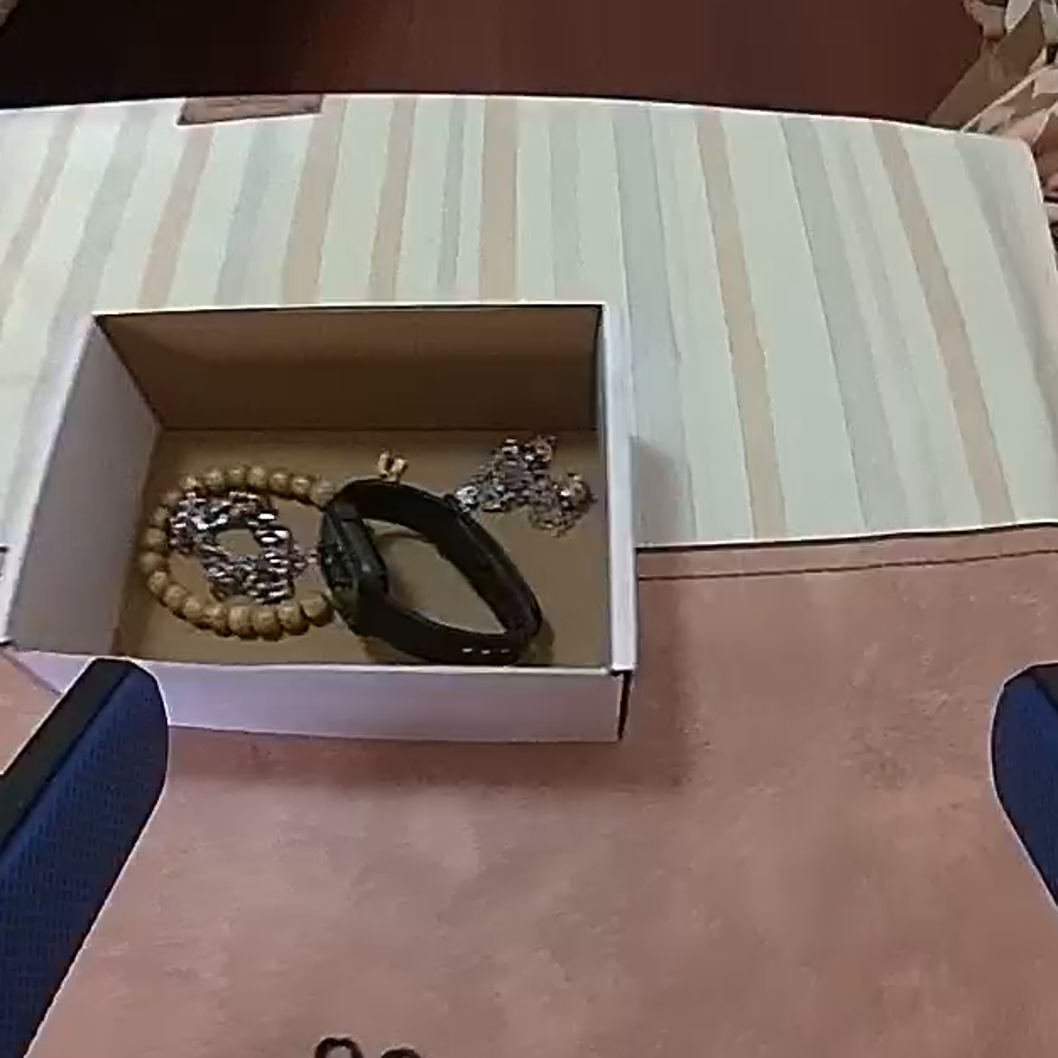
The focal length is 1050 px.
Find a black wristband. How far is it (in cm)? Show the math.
Position in the image: (354, 575)
Edges: (320, 533), (545, 625)
Size in pixels = sqrt((545 - 320)^2 + (625 - 533)^2) = 243 px
Actual size: about 7.5 cm
Depth = focal length * actual size / size in pixels = 1050 * 7.5 / 243 = 32.4 cm
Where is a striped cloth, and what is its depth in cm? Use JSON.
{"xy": [842, 301], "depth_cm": 41.3}
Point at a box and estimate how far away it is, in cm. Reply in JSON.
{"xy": [158, 399], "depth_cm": 36.0}
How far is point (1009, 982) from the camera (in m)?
0.261
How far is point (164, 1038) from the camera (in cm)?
25.3
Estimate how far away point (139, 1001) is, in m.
0.259
